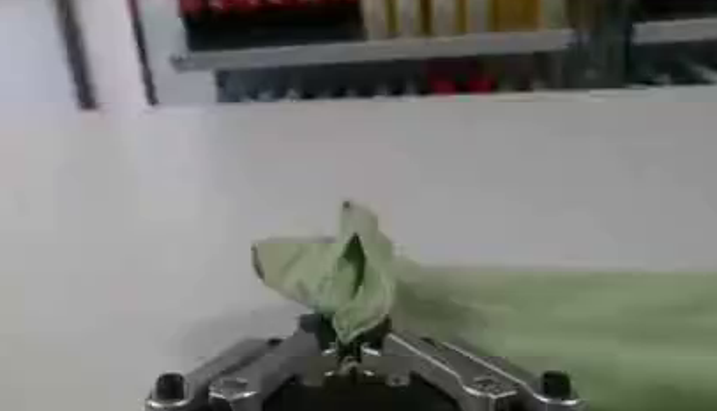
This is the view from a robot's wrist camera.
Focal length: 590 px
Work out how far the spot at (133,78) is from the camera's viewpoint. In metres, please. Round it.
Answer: Approx. 2.0 m
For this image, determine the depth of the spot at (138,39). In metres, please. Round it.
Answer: Approx. 1.2 m
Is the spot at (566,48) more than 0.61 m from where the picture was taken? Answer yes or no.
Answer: Yes
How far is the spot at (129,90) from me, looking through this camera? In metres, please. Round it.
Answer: Approx. 2.0 m
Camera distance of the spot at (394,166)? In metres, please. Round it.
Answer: Approx. 0.4 m
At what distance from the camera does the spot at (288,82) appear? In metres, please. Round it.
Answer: Approx. 1.5 m
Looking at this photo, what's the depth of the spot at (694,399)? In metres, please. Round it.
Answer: Approx. 0.2 m
